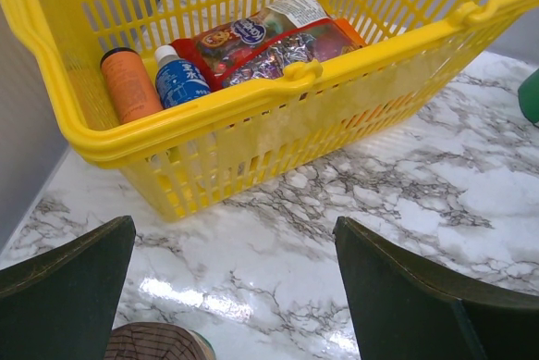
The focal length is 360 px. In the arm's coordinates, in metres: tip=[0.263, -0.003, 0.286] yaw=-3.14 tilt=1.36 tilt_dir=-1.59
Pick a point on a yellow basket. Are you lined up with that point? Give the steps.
Yellow basket: at (72, 6)
Going straight down, the gripper lands at: (219, 317)
Error right in the picture ≈ -0.182 m
Error up in the picture ≈ 0.315 m
Picture right, in the arm's axes = (cos(yaw), sin(yaw)) = (cos(-3.14), sin(-3.14)) = (-1.000, -0.002)
Picture up, in the arm's axes = (-sin(yaw), cos(yaw)) = (0.002, -1.000)
Move = error right * picture right + error up * picture up = -0.182 * (-1.000, -0.002) + 0.315 * (0.002, -1.000) = (0.183, -0.315) m
Target = tip + move = (0.263, -0.003) + (0.183, -0.315) = (0.446, -0.318) m
Length of the move = sqrt(0.183^2 + (-0.315)^2) = 0.364 m
Lined up (within 0.02 m)? 0.364 >= 0.02, so no
